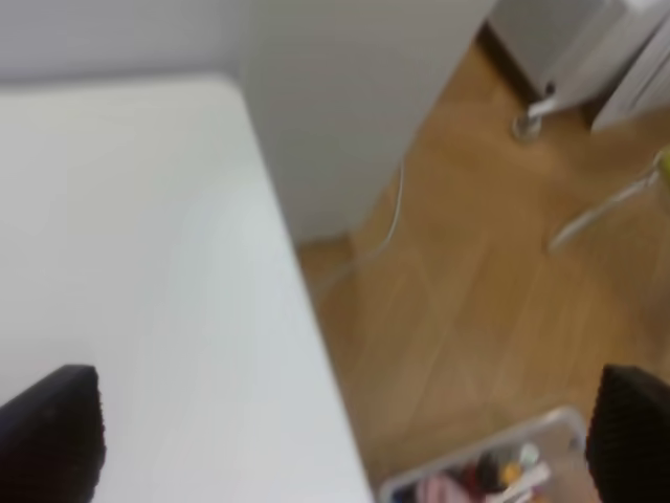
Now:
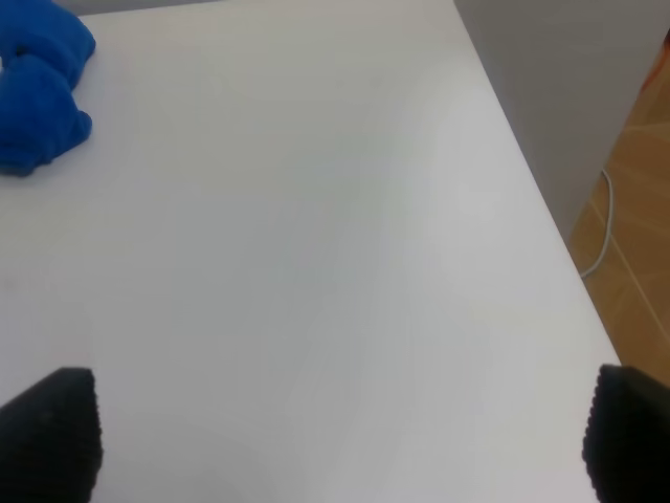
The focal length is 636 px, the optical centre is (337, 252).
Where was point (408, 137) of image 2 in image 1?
[202, 248]
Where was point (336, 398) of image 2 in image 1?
out of view
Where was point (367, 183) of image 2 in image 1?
[161, 303]
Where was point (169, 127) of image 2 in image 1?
out of view
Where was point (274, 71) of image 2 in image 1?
[65, 164]
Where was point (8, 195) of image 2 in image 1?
out of view
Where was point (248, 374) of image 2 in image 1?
out of view
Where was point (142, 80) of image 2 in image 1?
out of view
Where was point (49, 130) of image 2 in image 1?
out of view
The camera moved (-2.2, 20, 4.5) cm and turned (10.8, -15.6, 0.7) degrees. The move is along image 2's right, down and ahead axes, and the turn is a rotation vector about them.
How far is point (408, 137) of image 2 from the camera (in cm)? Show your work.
Match in image 1: (202, 248)
Lens distortion: small
With the camera's turn undone = (202, 248) rotated by (-10.8, 15.6, -0.7) degrees = (378, 369)
Shift in y = 369 - 137 = 232 px
Pixels from centre = 369 - 252 = 117 px
Depth = (focal length * move down - pixels from centre * move ahead) / shift = (636 * 20 - 117 * 4.5) / 232 = (12720 - 526.5) / 232 = 12193.5 / 232 = 52.6 cm
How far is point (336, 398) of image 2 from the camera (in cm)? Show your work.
Match in image 1: out of view, so can't triangulate
Estimated depth ~ 39.1 cm
